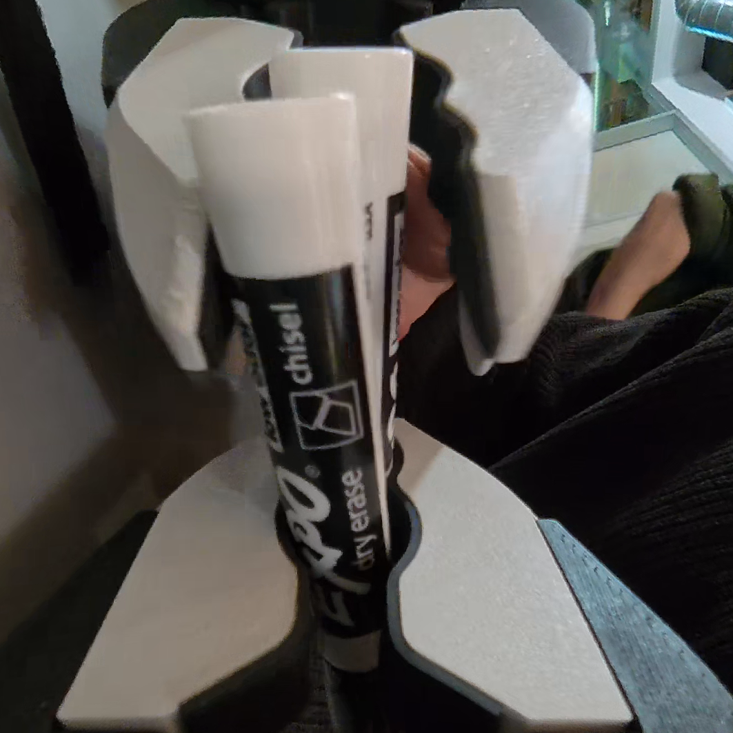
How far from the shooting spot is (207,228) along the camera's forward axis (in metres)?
0.074

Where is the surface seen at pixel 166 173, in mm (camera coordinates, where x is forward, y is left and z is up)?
(79, 27, 25)

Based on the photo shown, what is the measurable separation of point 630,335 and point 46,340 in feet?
1.070

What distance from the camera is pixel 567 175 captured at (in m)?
0.082

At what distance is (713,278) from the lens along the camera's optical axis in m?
0.566

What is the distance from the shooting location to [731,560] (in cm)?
22.9

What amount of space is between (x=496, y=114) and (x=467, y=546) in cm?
6.5

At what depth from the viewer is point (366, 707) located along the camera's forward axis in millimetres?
98

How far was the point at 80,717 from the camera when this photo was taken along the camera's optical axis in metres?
0.057

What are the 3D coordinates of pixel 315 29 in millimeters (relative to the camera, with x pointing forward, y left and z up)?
(141, 12, 74)

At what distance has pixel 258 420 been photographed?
0.751ft

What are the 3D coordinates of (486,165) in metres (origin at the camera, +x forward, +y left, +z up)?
(0.077, -0.015, 0.025)

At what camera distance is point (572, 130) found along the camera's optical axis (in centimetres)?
8.8

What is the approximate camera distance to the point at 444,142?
0.093 meters
